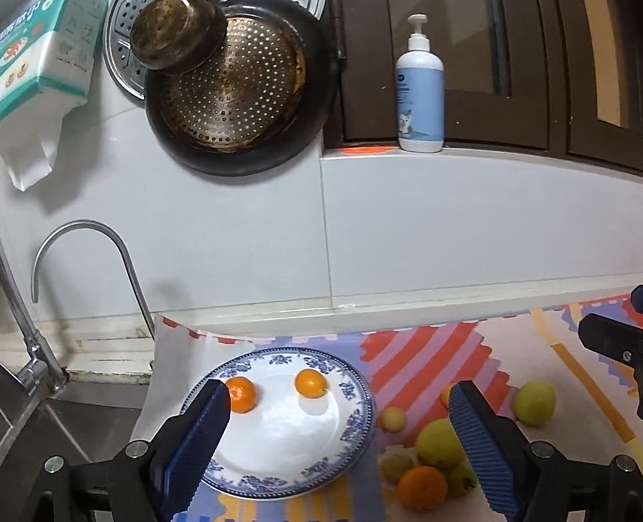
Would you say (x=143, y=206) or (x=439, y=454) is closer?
(x=439, y=454)

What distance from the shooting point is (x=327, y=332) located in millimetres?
441

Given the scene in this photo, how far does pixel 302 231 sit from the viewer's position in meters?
0.40

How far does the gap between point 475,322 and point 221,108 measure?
0.43 metres

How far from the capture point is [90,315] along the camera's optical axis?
17.74 inches

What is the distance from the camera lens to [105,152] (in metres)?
0.35

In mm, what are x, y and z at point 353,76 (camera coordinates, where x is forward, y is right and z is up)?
(390, 40, 252)

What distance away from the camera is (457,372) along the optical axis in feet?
1.17

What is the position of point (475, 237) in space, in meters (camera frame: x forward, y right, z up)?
(0.405, 0.207, 0.035)

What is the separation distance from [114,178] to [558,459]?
0.49 meters

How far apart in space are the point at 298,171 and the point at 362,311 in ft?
0.66

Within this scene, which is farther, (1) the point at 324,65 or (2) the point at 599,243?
(2) the point at 599,243

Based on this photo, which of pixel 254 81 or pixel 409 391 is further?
pixel 409 391

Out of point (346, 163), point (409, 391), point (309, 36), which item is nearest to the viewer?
point (309, 36)

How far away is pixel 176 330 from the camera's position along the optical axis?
377 mm

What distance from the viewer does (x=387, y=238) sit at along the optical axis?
40.7 cm

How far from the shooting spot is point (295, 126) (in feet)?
1.05

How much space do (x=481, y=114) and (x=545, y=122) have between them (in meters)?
0.12

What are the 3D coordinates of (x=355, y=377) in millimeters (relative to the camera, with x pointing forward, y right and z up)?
(354, 39, -133)

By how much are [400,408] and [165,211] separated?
37.5 cm

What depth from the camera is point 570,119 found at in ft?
1.27

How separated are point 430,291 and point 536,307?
0.19m

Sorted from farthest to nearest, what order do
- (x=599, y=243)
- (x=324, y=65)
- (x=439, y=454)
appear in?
1. (x=599, y=243)
2. (x=324, y=65)
3. (x=439, y=454)
